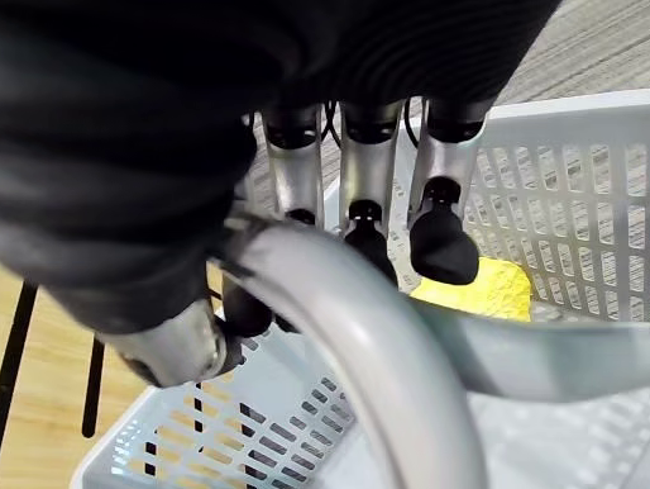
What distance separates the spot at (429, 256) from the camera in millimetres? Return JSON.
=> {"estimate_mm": 129}
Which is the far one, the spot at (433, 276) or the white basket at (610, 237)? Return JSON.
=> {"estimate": "white basket at (610, 237)"}
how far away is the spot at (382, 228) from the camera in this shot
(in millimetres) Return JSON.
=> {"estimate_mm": 149}
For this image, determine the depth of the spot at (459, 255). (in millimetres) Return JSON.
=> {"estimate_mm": 128}
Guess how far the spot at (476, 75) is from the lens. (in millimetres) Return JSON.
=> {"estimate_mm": 88}
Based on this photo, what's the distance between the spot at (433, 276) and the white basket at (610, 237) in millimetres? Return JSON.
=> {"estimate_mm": 197}
